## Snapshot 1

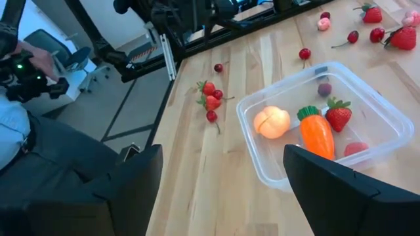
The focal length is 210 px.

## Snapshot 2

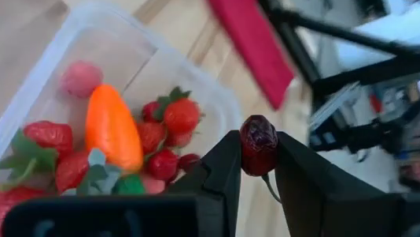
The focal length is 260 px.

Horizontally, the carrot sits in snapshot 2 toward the left.
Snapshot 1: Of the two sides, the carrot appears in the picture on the right.
